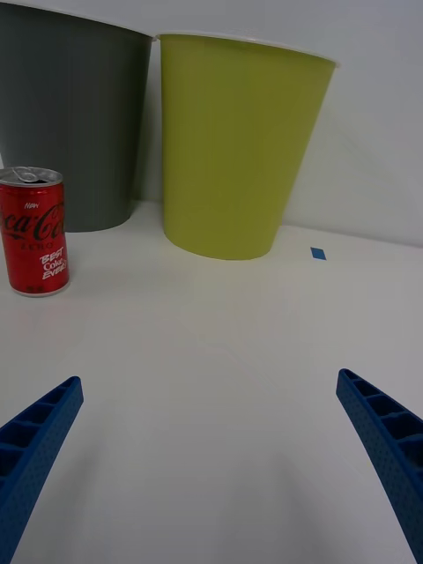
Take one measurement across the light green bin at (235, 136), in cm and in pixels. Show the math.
Real size ≈ 22.8 cm
Opposite edges: (205, 254), (250, 40)
Apparent size = √((250 − 205)² + (254 − 40)²) = 219 px
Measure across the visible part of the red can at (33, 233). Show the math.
Real size ≈ 11.1 cm
Opposite edges: (29, 167), (37, 295)
Apparent size = √((37 − 29)² + (295 − 167)²) = 128 px
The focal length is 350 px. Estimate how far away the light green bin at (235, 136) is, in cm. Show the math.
Depth = focal length × real size ÷ apparent size = 350 × 22.8 ÷ 219 = 36.4 cm
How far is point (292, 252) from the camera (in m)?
0.493
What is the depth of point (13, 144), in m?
0.389
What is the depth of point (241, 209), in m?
0.404
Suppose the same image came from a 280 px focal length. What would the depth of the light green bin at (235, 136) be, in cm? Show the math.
Depth = focal length × real size ÷ apparent size = 280 × 22.8 ÷ 219 = 29.2 cm
